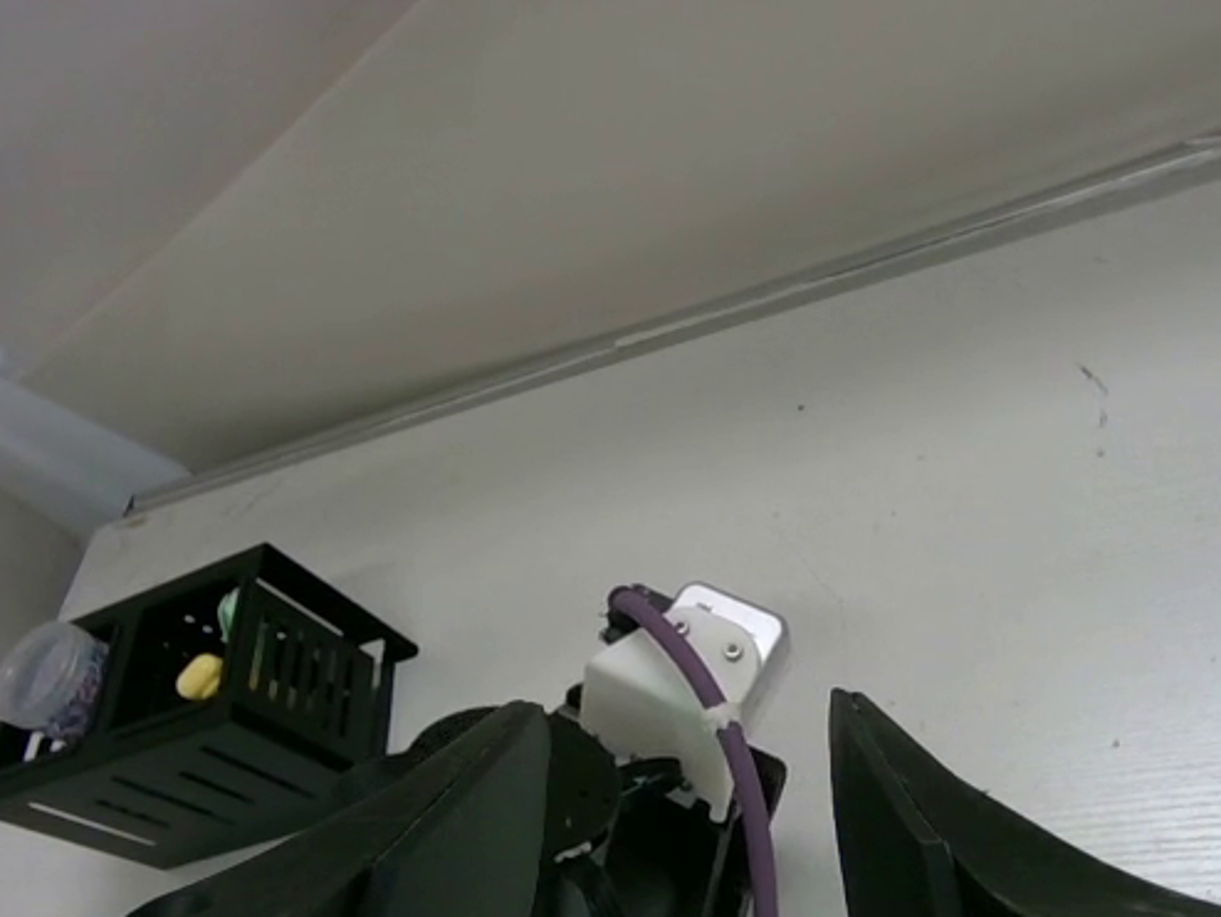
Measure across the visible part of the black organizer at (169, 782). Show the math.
True size ≈ 20.5 cm
Edges: (101, 849), (315, 577)
Size in the image = sqrt((315 - 101)^2 + (849 - 577)^2) = 346 px
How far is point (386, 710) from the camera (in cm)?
59.2
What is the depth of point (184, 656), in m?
0.542
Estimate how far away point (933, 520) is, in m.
0.506
